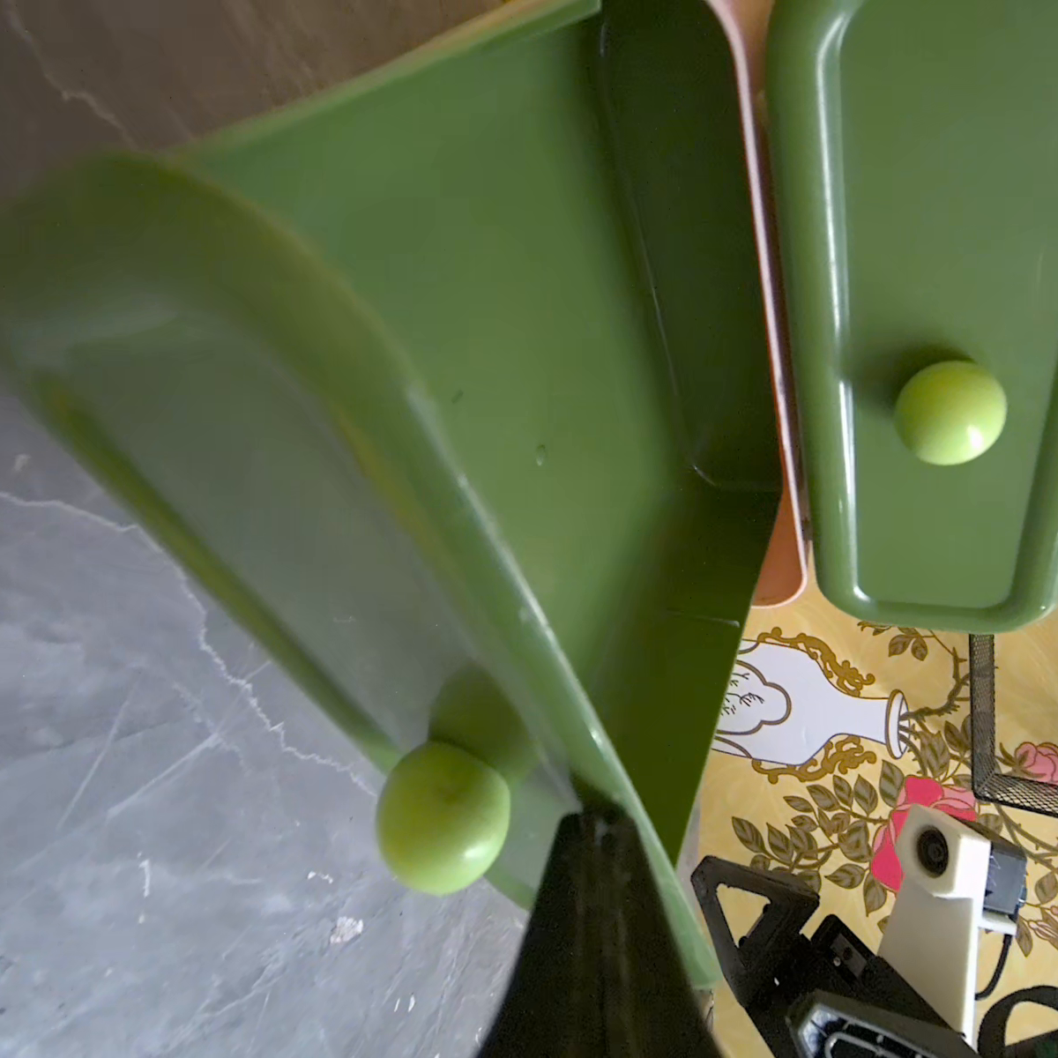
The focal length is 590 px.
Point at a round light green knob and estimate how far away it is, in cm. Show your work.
Location: (949, 409)
Edges: (914, 375), (987, 448)
Size in pixels = sqrt((987 - 914)**2 + (448 - 375)**2) = 103 px
Actual size ~ 2.4 cm
Depth = focal length * actual size / size in pixels = 590 * 2.4 / 103 = 13.7 cm
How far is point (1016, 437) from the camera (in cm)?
15.0
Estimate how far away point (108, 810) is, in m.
0.148
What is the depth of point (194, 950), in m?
0.166
